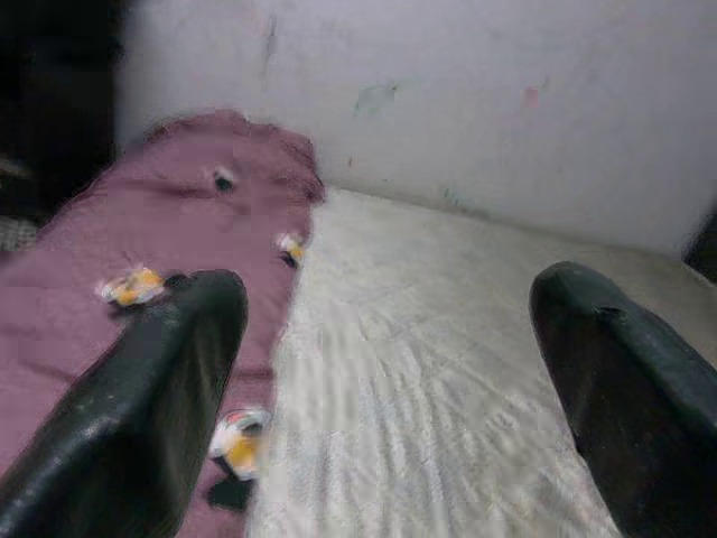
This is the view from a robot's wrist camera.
the spot at [214, 126] depth value ... 119 cm
the spot at [214, 144] depth value ... 114 cm
the spot at [240, 184] depth value ... 107 cm
the spot at [77, 351] depth value ... 58 cm
the spot at [627, 368] depth value ... 7 cm
the spot at [389, 89] depth value ... 124 cm
the spot at [77, 351] ↔ the spot at [214, 126] distance ... 78 cm
Euclidean the spot at [214, 144]–the spot at [240, 184] ... 15 cm
